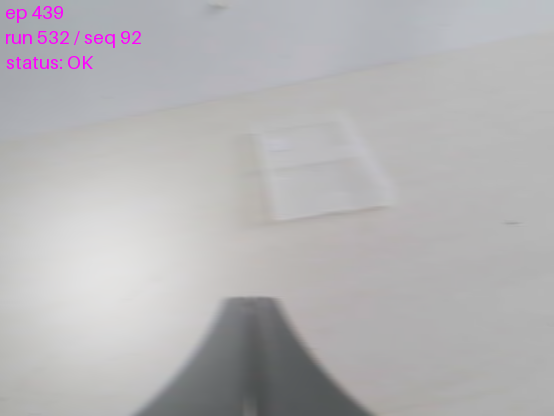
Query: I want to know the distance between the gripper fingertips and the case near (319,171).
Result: 38.2 cm
